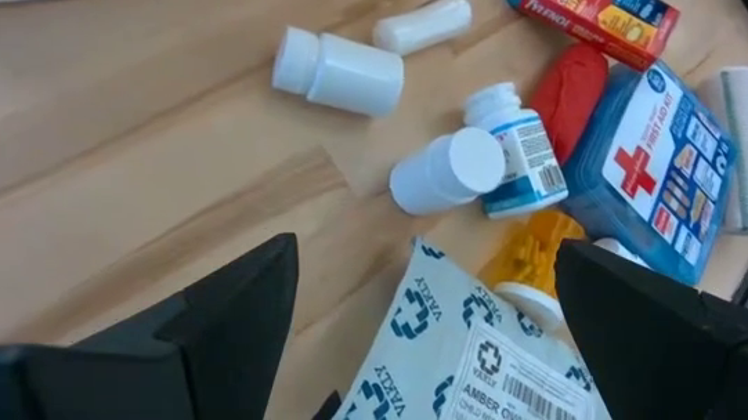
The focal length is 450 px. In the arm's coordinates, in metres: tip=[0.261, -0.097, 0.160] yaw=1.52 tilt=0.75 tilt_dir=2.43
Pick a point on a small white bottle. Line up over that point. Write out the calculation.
Small white bottle: at (531, 189)
Going straight down, the gripper lands at: (260, 267)
Error right in the image ≈ 0.156 m
Error up in the image ≈ 0.049 m
Image right, in the arm's axes = (cos(yaw), sin(yaw)) = (cos(1.52), sin(1.52)) = (0.051, 0.999)
Image up, in the arm's axes = (-sin(yaw), cos(yaw)) = (-0.999, 0.051)
Move = error right × image right + error up × image up = 0.156 × (0.051, 0.999) + 0.049 × (-0.999, 0.051) = (-0.041, 0.158) m
New position = tip + move = (0.261, -0.097) + (-0.041, 0.158) = (0.220, 0.061) m
Length of the move = √((-0.041)² + 0.158²) = 0.163 m
Lined up to begin with (within 0.02 m)? 0.163 ≥ 0.02, so no
